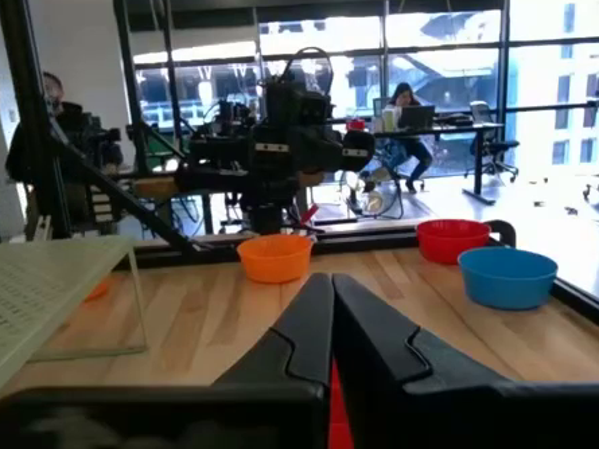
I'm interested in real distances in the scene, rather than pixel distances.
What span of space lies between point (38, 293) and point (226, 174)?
509 millimetres

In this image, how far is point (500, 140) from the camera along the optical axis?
4962 millimetres

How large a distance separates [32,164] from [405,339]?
778mm

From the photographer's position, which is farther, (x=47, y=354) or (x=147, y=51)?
(x=147, y=51)

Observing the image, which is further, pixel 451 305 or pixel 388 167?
pixel 388 167

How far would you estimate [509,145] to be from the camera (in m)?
4.884

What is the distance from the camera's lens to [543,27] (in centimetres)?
460.5

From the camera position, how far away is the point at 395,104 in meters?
4.695

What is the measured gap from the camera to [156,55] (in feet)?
15.545

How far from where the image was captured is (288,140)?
600 millimetres

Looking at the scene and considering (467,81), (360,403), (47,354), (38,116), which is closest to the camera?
(360,403)

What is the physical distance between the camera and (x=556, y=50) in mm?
4646

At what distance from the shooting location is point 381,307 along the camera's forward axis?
86mm

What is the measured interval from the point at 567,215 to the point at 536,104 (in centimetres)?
153.5

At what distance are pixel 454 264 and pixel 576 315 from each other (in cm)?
20.2

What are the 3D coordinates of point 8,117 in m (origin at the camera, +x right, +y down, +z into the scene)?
(-2.236, -0.823, 3.337)

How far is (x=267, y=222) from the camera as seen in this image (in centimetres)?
75.9

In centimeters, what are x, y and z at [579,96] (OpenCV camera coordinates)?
(304.7, -139.9, 473.0)

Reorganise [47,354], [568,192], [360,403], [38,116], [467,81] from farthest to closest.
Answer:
1. [467,81]
2. [568,192]
3. [38,116]
4. [47,354]
5. [360,403]

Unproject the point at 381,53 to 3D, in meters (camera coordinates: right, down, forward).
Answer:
(0.898, -1.876, 4.776)

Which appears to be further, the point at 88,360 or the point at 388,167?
the point at 388,167

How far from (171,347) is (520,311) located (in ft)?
1.369

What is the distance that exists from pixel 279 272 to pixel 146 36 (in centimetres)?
483.1
